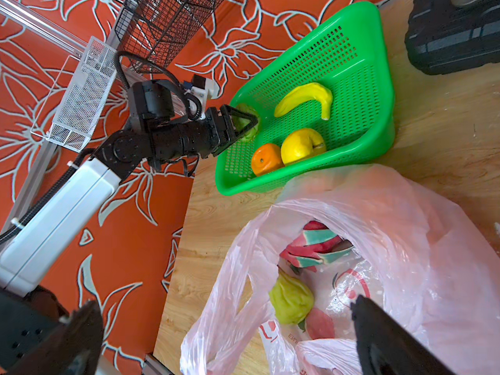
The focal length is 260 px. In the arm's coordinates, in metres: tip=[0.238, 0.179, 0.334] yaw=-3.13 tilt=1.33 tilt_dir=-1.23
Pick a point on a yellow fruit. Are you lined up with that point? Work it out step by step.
Yellow fruit: at (304, 144)
Where the gripper would land, going straight down: (461, 353)
Gap right in the image ≈ -0.094 m
Gap up in the image ≈ 0.283 m
Image right, in the arm's axes = (cos(yaw), sin(yaw)) = (cos(-3.13), sin(-3.13)) = (-1.000, -0.012)
Image up, in the arm's axes = (-sin(yaw), cos(yaw)) = (0.012, -1.000)
Move = gap right × image right + gap up × image up = -0.094 × (-1.000, -0.012) + 0.283 × (0.012, -1.000) = (0.097, -0.282) m
Goal = tip + move = (0.238, 0.179) + (0.097, -0.282) = (0.335, -0.103) m
Length of the move = √(0.097² + (-0.282)²) = 0.298 m
Lined up (within 0.02 m)? 0.298 ≥ 0.02, so no
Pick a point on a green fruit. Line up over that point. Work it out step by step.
Green fruit: at (238, 121)
Where the gripper would land, going straight down: (461, 353)
Gap right in the image ≈ -0.168 m
Gap up in the image ≈ 0.349 m
Image right, in the arm's axes = (cos(yaw), sin(yaw)) = (cos(-3.13), sin(-3.13)) = (-1.000, -0.012)
Image up, in the arm's axes = (-sin(yaw), cos(yaw)) = (0.012, -1.000)
Move = gap right × image right + gap up × image up = -0.168 × (-1.000, -0.012) + 0.349 × (0.012, -1.000) = (0.172, -0.347) m
Goal = tip + move = (0.238, 0.179) + (0.172, -0.347) = (0.410, -0.168) m
Length of the move = √(0.172² + (-0.347)²) = 0.387 m
Lined up to begin with (within 0.02 m)? 0.387 ≥ 0.02, so no
